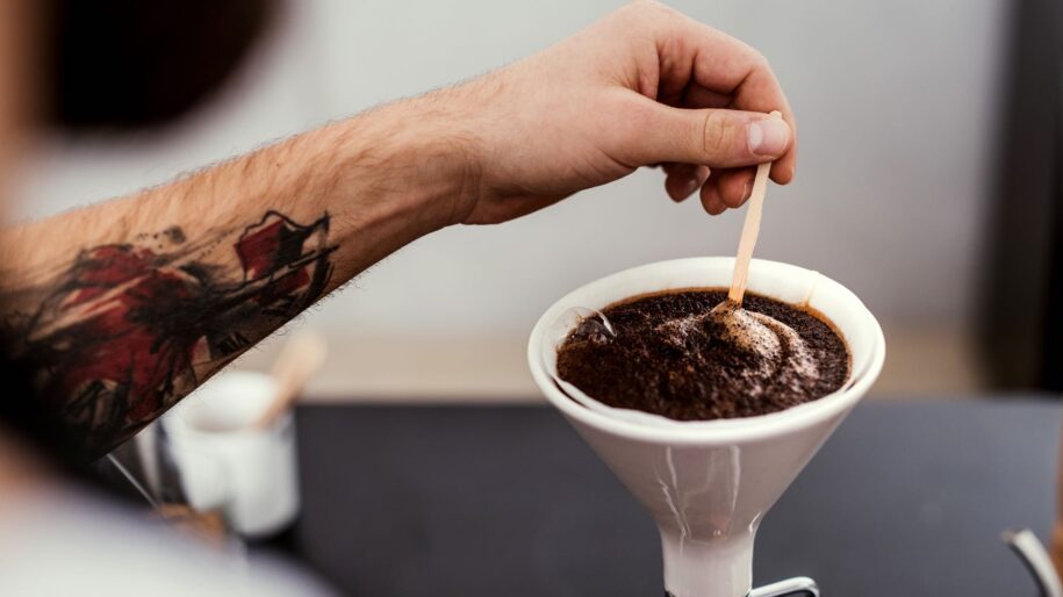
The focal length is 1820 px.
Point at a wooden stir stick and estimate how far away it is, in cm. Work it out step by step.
Position in the image: (751, 230)
Endpoints: (734, 303), (777, 110)
Span in the image = √((777 - 734)² + (303 - 110)²) = 198 px
True span ≈ 7.0 cm
Distance from the camera = focal length × true span / span in the image = 1820 × 7.0 / 198 = 64.3 cm
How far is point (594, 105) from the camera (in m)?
0.700
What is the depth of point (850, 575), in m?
0.914
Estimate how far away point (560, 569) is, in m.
0.927
